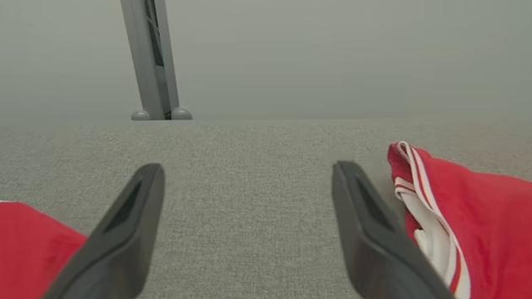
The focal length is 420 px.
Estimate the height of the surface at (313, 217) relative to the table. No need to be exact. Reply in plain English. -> Its height is 0 inches.
